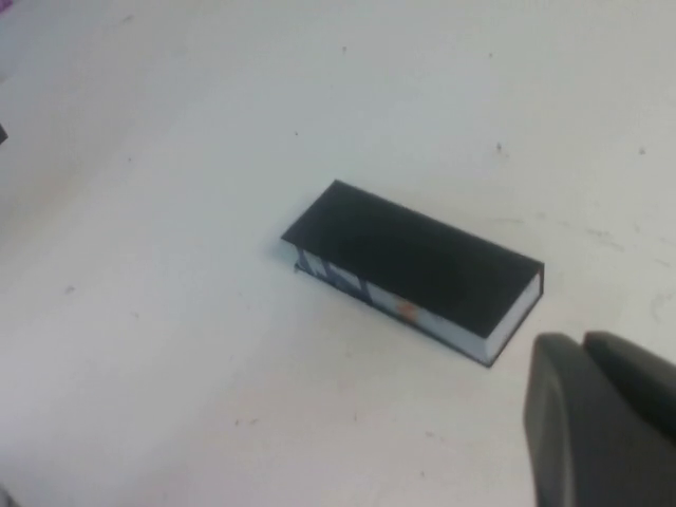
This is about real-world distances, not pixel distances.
Query: I want to know how far the spot at x=62, y=167 is from the spot at x=131, y=323.
Result: 9.2 inches
Query: Which sits in front relative to the camera, the spot at x=181, y=395 or the spot at x=495, y=60?
Result: the spot at x=181, y=395
Query: What's the depth to the spot at x=62, y=167?
Result: 25.3 inches
Query: From the camera, how far is the spot at x=223, y=86?
Result: 25.8 inches
